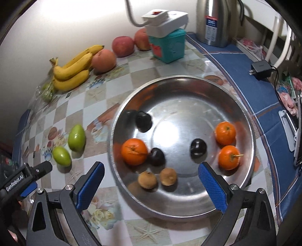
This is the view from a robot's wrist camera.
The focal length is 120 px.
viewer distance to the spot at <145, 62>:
27.5cm
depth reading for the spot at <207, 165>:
9.7cm
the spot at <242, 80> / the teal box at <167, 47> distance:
20.6cm
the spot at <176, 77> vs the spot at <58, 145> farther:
The spot at <58, 145>
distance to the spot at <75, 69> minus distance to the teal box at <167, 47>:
4.2cm
